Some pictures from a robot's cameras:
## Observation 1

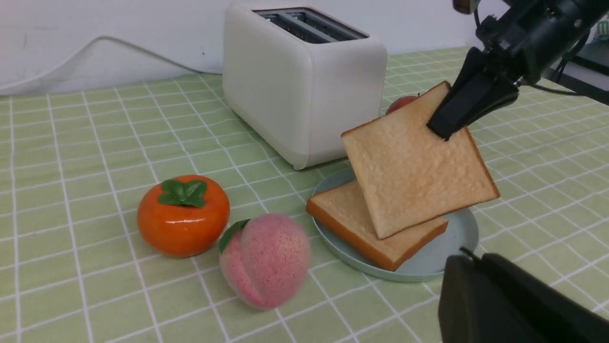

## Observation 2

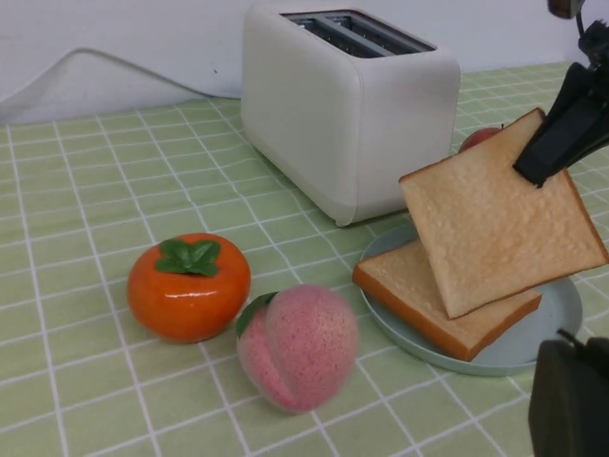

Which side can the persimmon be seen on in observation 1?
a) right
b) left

b

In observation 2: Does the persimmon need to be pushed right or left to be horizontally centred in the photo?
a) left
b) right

b

